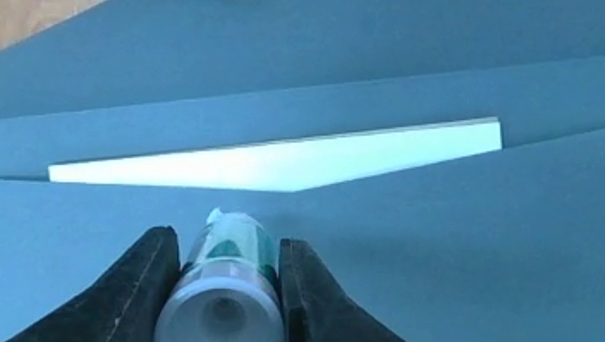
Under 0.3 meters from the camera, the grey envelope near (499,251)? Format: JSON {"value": true}
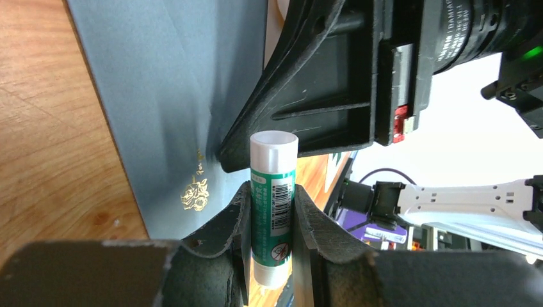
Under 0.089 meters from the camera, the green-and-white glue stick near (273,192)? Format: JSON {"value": false}
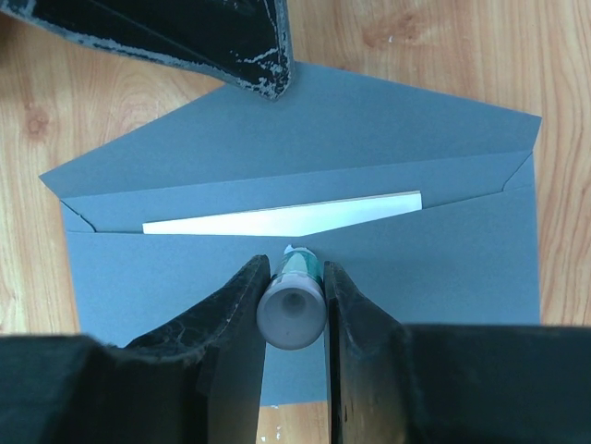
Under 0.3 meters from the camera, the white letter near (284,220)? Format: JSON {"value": true}
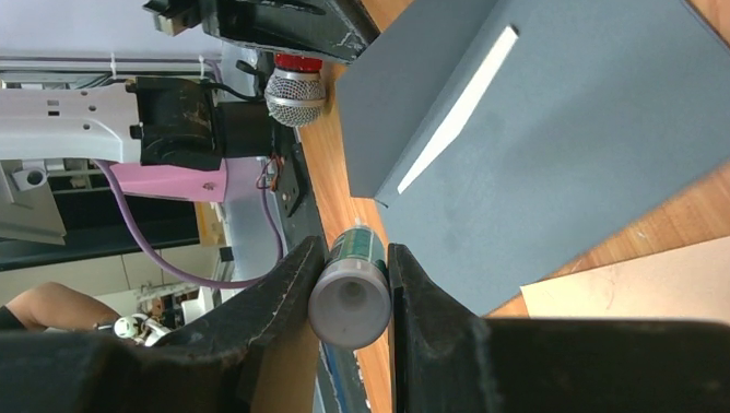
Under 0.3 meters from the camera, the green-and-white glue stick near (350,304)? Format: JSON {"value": true}
